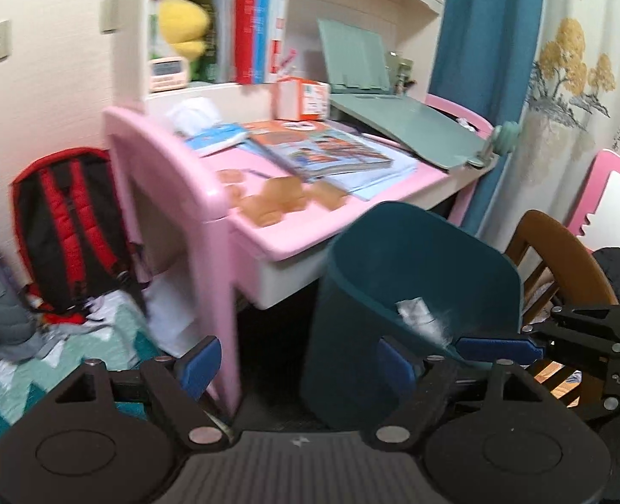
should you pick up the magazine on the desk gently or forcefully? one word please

gently

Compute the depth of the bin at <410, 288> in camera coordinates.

It's about 19.4 inches away.

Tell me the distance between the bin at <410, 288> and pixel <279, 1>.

Best guess: 23.5 inches.

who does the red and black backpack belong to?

can't tell from the photo

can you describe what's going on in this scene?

it's a room with a cluttered pink desk holding papers, a magazine and some brown pieces, with books on a shelf above. a dark bin stands in front of the desk, with a red and black backpack on the left and a brown wooden chair on the right. black gripper parts with blue pads show along the bottom.

